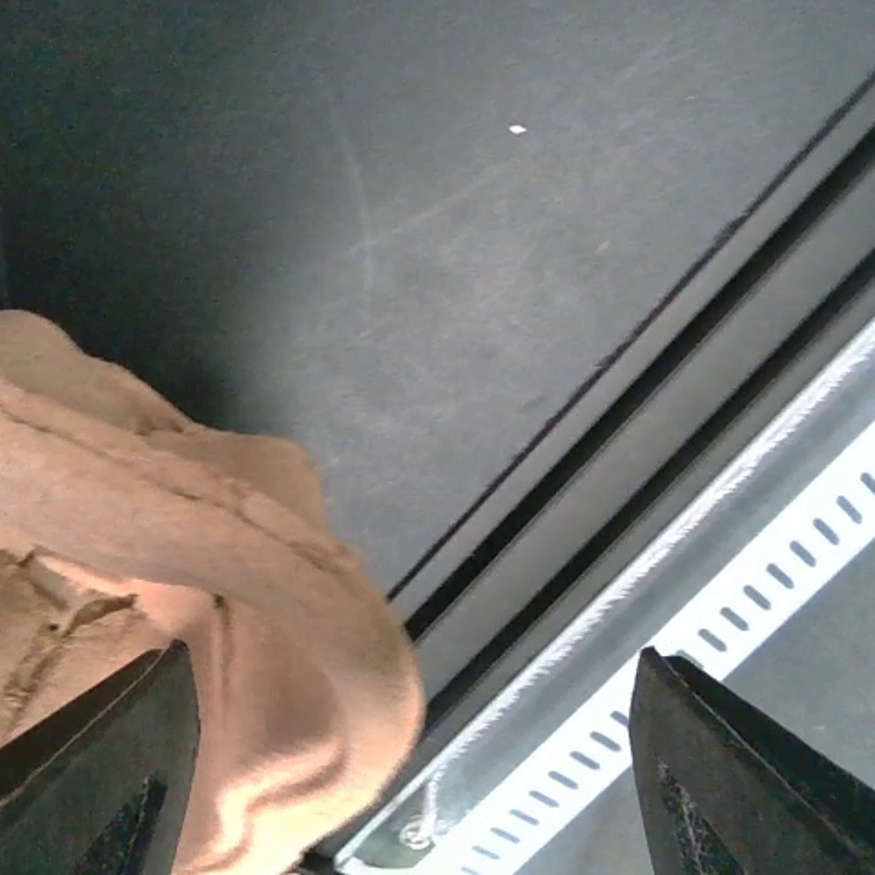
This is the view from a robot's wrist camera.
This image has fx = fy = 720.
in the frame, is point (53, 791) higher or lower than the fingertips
Lower.
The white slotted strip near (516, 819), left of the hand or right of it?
right
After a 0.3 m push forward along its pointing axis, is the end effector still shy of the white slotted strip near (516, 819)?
No.
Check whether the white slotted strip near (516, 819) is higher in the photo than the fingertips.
No.
